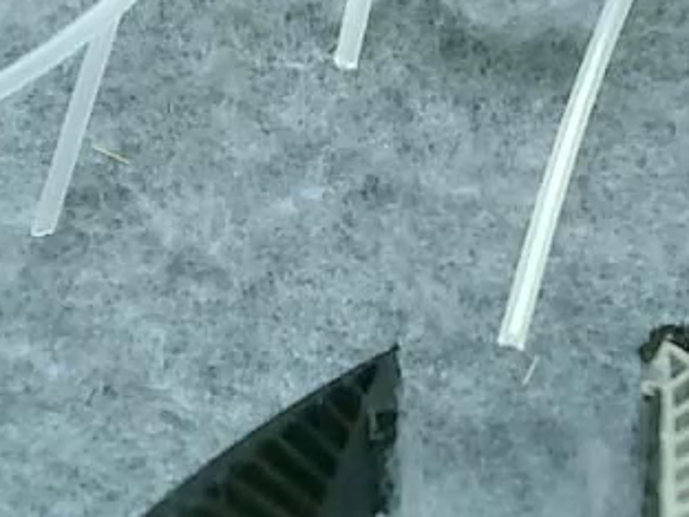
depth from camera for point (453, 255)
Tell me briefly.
Somewhere near 13.5 centimeters.
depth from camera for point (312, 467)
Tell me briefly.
Somewhere near 11.1 centimeters.
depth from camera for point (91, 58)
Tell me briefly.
Somewhere near 14.9 centimeters.
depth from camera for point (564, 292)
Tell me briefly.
Somewhere near 13.2 centimeters.
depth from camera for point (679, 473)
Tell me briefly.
Somewhere near 10.3 centimeters.
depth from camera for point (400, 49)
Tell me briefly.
Somewhere near 13.8 centimeters.
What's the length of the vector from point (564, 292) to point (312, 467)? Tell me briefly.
Straight line: 4.3 centimeters.
